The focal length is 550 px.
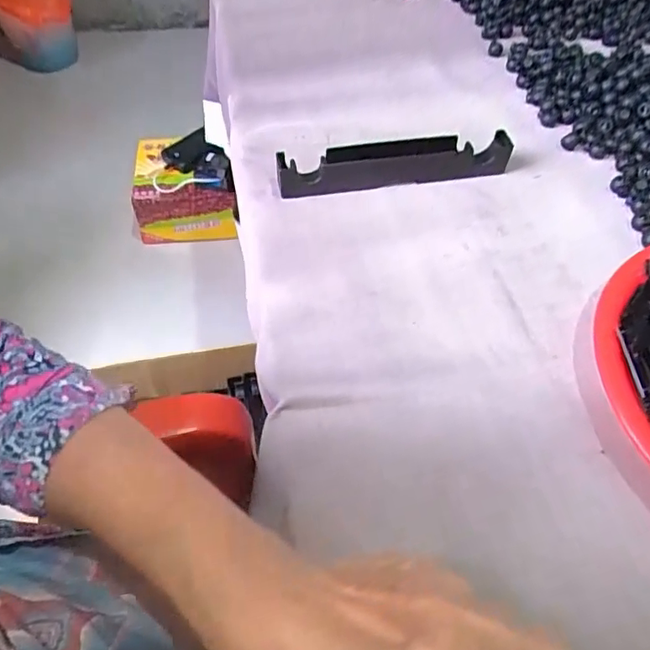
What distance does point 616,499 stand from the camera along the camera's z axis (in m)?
0.31

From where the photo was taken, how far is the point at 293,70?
60.6 cm

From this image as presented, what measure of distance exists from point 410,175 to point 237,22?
0.37 meters

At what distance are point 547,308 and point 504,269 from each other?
45mm

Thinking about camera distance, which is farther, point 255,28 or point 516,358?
point 255,28

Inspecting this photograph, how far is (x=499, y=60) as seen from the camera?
606 millimetres

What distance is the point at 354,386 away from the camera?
345 mm

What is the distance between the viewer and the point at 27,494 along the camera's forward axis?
0.857 feet

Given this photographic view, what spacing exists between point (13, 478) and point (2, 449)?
0.048 feet

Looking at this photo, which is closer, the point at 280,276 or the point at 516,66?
the point at 280,276

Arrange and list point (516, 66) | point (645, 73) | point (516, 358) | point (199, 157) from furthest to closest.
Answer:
point (199, 157)
point (516, 66)
point (645, 73)
point (516, 358)

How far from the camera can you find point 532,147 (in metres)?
0.51

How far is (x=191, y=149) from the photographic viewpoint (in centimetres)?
115.3

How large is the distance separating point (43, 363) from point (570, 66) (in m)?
0.56

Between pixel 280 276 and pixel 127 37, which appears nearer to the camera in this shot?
pixel 280 276

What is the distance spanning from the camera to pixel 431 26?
0.67 m

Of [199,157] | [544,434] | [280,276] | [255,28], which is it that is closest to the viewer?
[544,434]

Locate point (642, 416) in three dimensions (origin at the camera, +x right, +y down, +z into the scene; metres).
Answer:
(0.190, 0.055, 0.331)

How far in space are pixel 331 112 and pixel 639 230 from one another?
30.9 cm

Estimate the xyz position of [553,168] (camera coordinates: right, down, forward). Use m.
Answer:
(0.205, -0.140, 0.494)

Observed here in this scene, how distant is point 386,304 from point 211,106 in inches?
24.01

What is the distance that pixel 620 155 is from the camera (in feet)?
1.61

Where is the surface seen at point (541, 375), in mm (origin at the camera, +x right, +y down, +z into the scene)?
(139, 33, 356)
